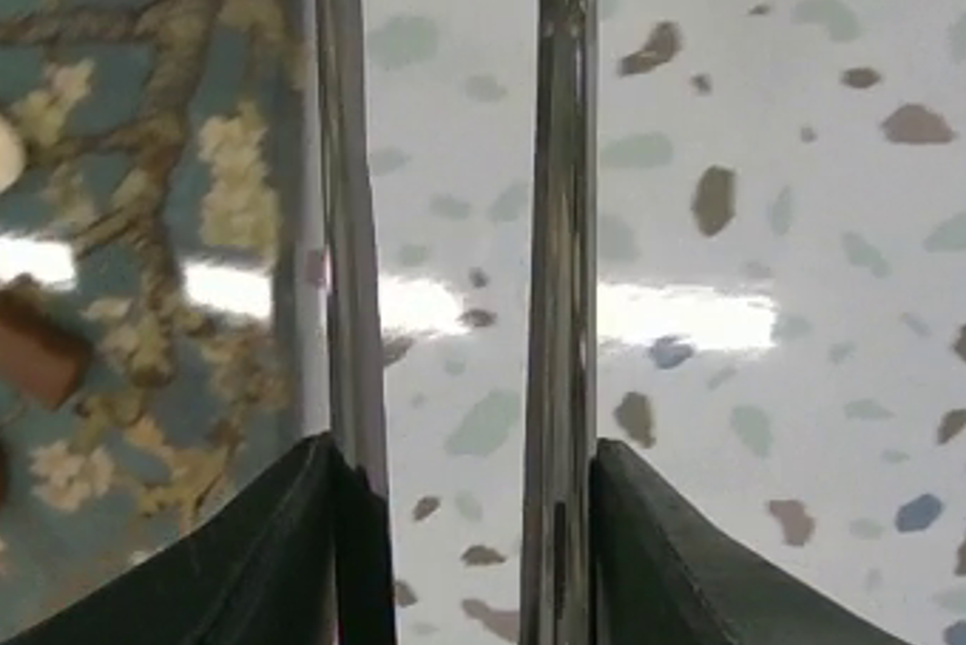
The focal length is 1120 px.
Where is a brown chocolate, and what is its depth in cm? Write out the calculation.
Location: (7, 339)
Endpoints: (3, 380), (45, 316)
Apparent size = √((45 - 3)² + (380 - 316)²) = 77 px
True size ≈ 2.2 cm
Distance = focal length × true size / apparent size = 1120 × 2.2 / 77 = 32.0 cm
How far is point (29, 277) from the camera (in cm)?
32.5
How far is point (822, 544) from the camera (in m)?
0.362
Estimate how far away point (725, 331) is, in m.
0.340
